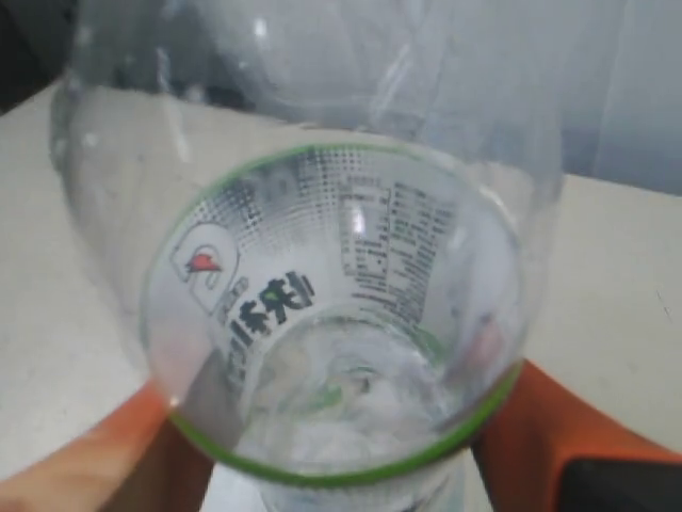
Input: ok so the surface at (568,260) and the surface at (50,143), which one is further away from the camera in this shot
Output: surface at (50,143)
